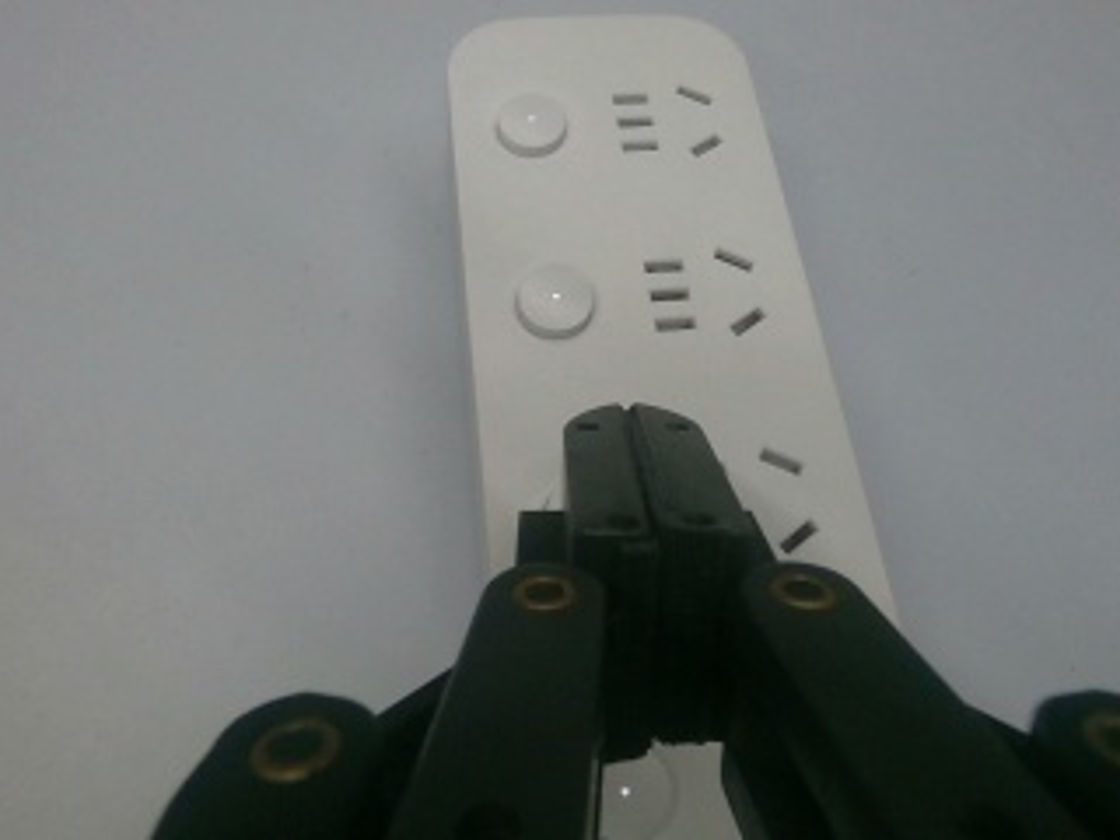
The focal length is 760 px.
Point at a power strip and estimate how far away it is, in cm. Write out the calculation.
Location: (638, 288)
Opposite edges: (469, 337), (814, 308)
Apparent size = √((814 − 469)² + (337 − 308)²) = 346 px
Physical size ≈ 6.7 cm
Depth = focal length × physical size ÷ apparent size = 760 × 6.7 ÷ 346 = 14.7 cm
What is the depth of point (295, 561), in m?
0.15
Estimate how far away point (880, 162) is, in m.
0.20
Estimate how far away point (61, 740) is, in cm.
13.8
